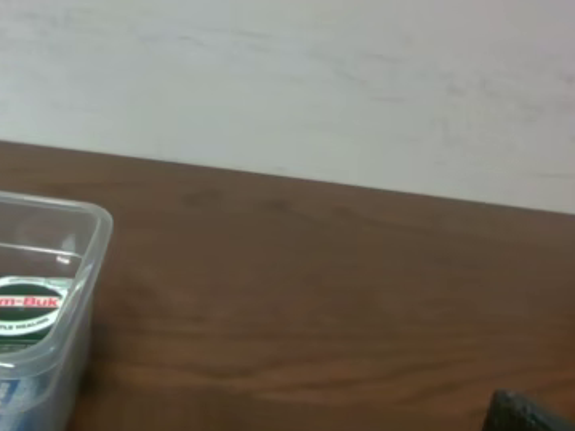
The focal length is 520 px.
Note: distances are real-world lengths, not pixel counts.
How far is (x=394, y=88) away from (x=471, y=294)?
24.3 centimetres

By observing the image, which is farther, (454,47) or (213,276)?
(454,47)

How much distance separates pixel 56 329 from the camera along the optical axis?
7.66 inches

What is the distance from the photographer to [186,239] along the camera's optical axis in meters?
0.46

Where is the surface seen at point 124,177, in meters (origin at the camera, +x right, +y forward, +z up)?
(-0.176, 0.544, 0.041)

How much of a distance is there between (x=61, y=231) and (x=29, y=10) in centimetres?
34.6

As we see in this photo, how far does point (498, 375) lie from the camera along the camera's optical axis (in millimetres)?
372

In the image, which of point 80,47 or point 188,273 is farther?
point 80,47

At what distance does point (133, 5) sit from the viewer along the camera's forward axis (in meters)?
0.52

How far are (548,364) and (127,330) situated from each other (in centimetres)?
30.2

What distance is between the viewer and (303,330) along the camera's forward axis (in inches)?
14.77

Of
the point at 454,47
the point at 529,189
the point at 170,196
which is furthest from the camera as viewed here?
the point at 529,189

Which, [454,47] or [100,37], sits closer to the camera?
[100,37]

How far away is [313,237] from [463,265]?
14.2cm

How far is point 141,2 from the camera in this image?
516 millimetres

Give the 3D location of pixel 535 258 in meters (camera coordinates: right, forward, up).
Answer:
(0.244, 0.547, -0.044)

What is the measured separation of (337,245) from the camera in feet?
1.63

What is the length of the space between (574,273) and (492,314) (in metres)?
0.15

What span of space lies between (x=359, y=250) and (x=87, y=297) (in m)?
0.31

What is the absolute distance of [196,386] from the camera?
30.8 centimetres

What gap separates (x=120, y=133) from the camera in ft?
1.89

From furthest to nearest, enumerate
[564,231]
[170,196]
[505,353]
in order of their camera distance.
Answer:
[564,231] → [170,196] → [505,353]

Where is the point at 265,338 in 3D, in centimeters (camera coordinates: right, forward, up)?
(-1.6, 36.0, -8.6)
